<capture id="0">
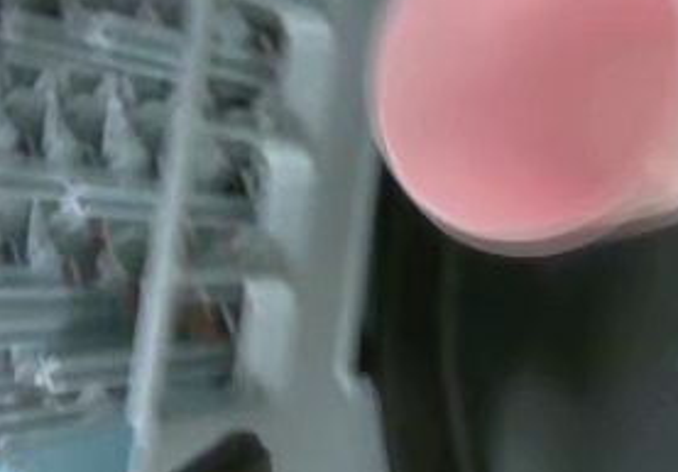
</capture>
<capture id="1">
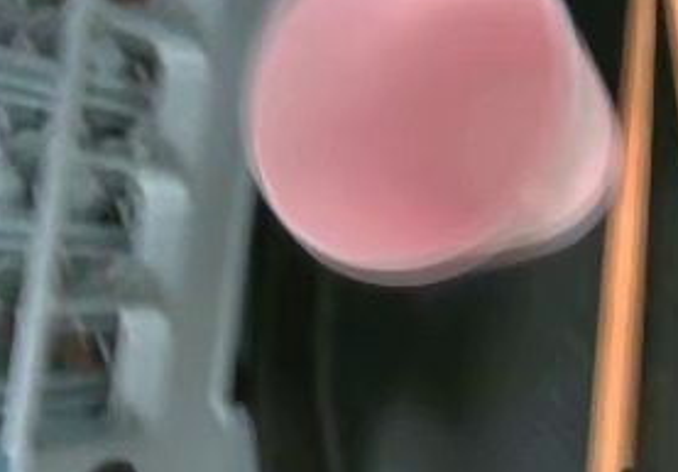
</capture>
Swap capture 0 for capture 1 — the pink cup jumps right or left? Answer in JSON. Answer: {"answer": "left"}
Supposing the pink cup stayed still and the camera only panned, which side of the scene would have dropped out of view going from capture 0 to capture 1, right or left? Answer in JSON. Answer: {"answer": "left"}
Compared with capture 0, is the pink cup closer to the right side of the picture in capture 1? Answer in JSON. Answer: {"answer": "no"}
